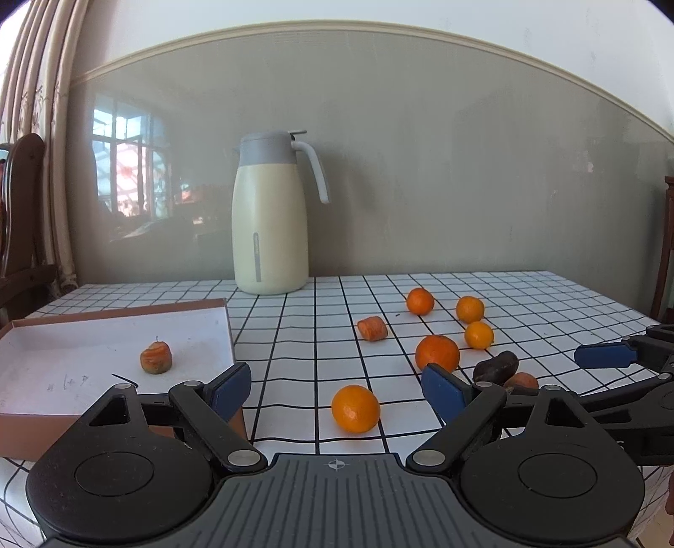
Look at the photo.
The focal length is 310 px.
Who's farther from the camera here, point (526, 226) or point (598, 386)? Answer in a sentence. It would be point (526, 226).
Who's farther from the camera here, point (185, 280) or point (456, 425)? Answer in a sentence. It would be point (185, 280).
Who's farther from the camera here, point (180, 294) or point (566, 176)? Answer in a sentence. It would be point (566, 176).
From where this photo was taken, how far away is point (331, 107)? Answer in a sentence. The camera is 573 millimeters from point (331, 107).
